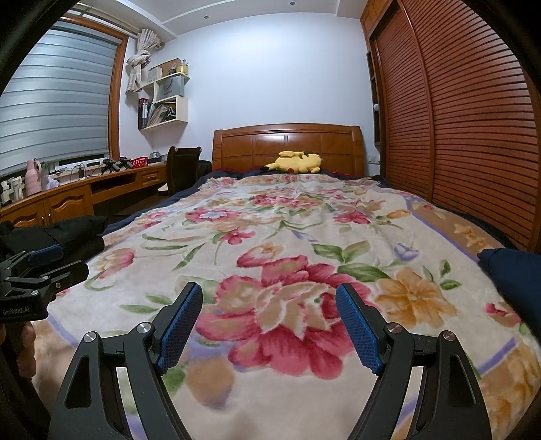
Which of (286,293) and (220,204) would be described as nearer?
(286,293)

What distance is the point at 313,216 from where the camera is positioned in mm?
702

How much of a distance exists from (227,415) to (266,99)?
221.8 centimetres

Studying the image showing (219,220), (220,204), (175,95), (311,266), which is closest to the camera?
(311,266)

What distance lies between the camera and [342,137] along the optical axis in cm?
176.8

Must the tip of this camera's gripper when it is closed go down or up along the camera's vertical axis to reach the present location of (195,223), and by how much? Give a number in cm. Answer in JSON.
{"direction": "up", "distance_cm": 7.5}

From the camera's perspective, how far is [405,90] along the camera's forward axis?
949mm

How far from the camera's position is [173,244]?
1.712 ft

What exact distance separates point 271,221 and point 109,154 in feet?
6.27

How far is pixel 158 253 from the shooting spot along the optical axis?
18.64 inches

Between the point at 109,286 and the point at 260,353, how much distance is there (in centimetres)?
32.0

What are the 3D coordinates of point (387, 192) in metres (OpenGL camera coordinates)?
(0.532, 0.198, -0.870)

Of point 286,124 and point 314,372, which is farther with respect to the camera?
point 286,124

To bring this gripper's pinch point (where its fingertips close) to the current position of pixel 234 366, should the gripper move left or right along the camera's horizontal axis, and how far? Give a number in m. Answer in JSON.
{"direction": "left", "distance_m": 0.041}

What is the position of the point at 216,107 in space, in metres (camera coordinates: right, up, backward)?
(-0.558, 1.305, -1.867)

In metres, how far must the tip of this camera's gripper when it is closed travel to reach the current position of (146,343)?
0.08

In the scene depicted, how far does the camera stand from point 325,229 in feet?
1.90

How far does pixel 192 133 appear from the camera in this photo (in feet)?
6.53

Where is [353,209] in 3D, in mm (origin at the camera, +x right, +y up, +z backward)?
(298, 95, -745)

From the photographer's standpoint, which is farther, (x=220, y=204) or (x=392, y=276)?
(x=220, y=204)

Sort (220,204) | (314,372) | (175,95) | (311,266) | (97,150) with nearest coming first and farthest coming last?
(314,372) < (311,266) < (220,204) < (97,150) < (175,95)

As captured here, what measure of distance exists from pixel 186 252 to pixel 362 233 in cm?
44.0

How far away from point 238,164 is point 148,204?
90.1 cm

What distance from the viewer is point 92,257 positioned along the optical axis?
0.43 metres

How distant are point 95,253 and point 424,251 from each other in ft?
2.75

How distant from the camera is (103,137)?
1.41m

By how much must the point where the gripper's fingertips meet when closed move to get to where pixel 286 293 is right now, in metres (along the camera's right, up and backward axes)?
(0.022, -0.054, -0.198)
